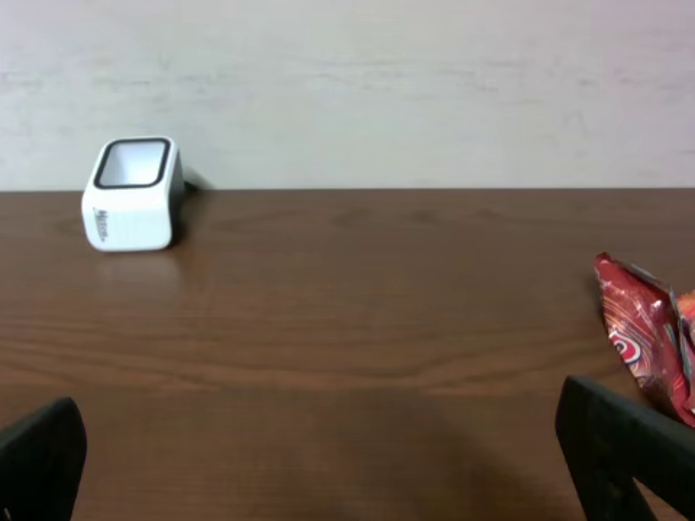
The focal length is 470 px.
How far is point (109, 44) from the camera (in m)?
0.53
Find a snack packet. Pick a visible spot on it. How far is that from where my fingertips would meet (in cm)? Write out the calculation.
Where the fingertips would meet: pixel (307, 430), depth ≈ 9.5 cm
Snack packet: pixel (649, 339), depth ≈ 33.0 cm
Ahead = object depth − fingertip depth = 33.0 − 9.5 = 23.5 cm
Right of the fingertips ≈ 24.2 cm
Down from the fingertips ≈ 2.3 cm
Total distance = √(ahead² + right² + down²) = √(23.5² + 24.2² + 2.3²) = 33.8 cm
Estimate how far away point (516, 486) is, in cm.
25.6
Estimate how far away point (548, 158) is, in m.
0.58
